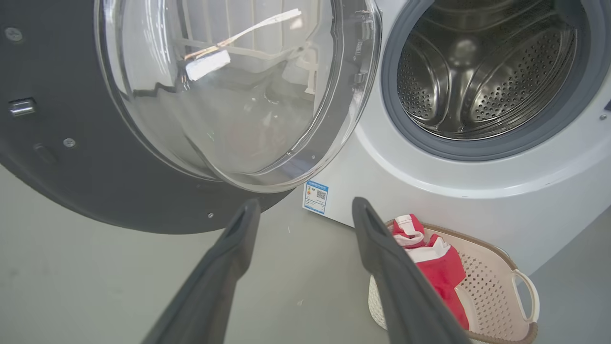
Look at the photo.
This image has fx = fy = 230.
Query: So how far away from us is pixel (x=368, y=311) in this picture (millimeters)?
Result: 507
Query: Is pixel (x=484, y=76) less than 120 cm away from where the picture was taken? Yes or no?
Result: yes
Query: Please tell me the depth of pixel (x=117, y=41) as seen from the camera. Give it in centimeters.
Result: 17
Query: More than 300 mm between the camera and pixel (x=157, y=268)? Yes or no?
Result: yes
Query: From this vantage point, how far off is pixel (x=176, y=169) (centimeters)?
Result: 25
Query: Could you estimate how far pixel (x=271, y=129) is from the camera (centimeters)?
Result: 34
